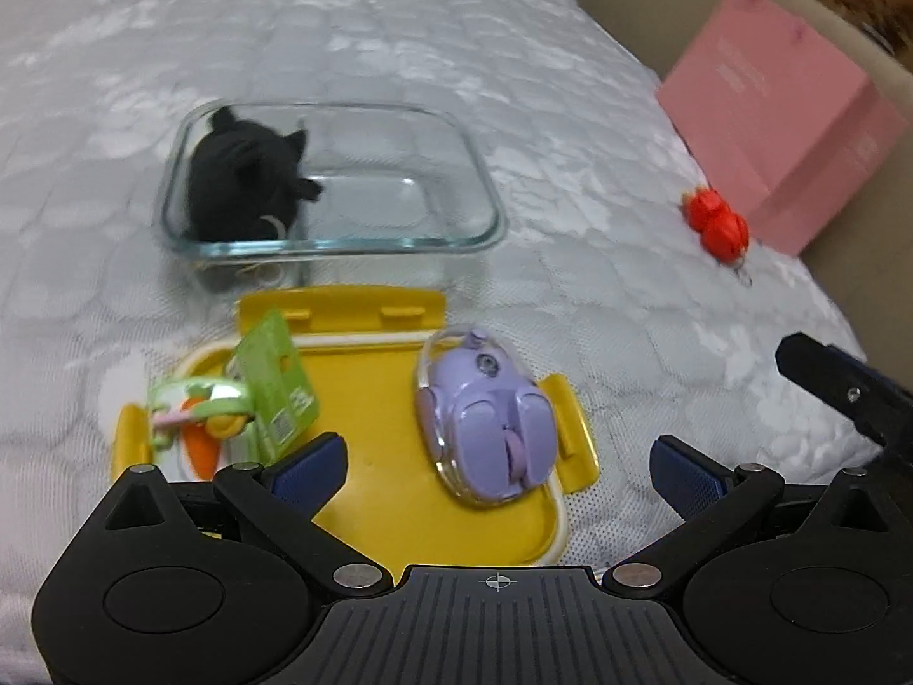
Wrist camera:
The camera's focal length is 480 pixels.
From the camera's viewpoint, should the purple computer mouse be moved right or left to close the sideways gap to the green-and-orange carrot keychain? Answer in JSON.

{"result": "left"}

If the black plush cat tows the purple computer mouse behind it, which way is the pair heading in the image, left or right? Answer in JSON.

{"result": "left"}

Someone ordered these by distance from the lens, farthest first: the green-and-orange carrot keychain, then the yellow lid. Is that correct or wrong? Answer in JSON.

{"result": "wrong"}

